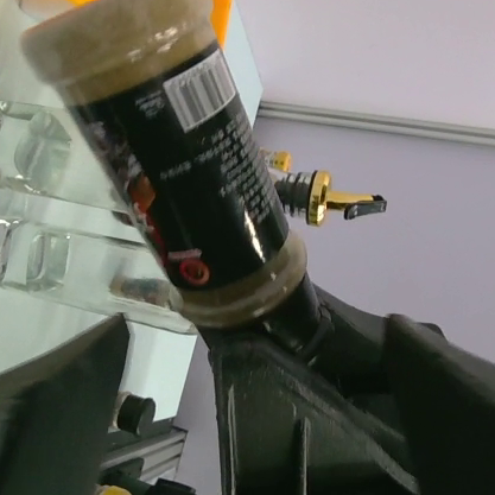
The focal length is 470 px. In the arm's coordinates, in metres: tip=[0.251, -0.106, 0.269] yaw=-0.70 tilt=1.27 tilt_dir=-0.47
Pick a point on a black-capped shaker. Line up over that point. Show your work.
Black-capped shaker: pixel (185, 164)
Spot straight below the gripper: (253, 316)
Offset right in the image ≈ -0.014 m
Offset up in the image ≈ 0.059 m
Image right, in the arm's axes = (cos(yaw), sin(yaw)) = (cos(-0.70), sin(-0.70)) = (0.765, -0.644)
Image up, in the arm's axes = (-sin(yaw), cos(yaw)) = (0.644, 0.765)
Move = offset right * image right + offset up * image up = -0.014 * (0.765, -0.644) + 0.059 * (0.644, 0.765) = (0.027, 0.054) m
Target = tip + move = (0.251, -0.106) + (0.027, 0.054) = (0.278, -0.052) m
Length of the move = sqrt(0.027^2 + 0.054^2) = 0.060 m
Already lined up (within 0.02 m)? 0.060 >= 0.02, so no
